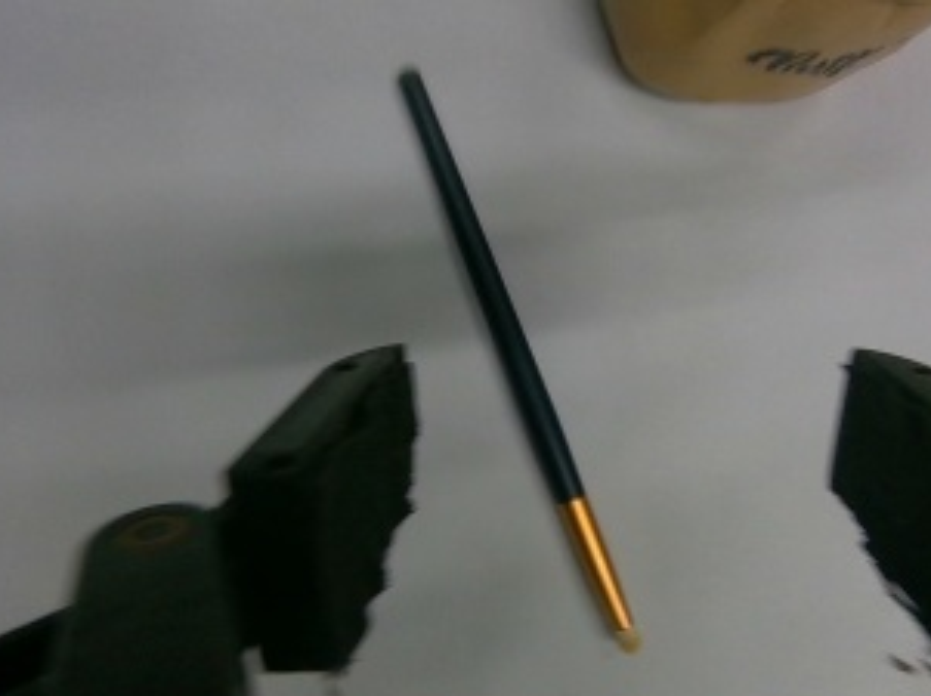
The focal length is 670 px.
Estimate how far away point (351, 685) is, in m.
0.154
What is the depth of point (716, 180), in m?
0.183
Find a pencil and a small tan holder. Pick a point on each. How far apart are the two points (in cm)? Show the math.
Pencil: at (536, 412), depth ~ 16.4 cm
Small tan holder: at (706, 51), depth ~ 15.0 cm
Difference in the image plane ~ 9.1 cm
Depth difference = 16.4 - 15.0 = 1.4 cm
Straight-line distance = sqrt(difference in the image plane**2 + depth difference**2) = sqrt(9.1**2 + 1.4**2) = 9.2 cm
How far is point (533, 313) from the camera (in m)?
0.167
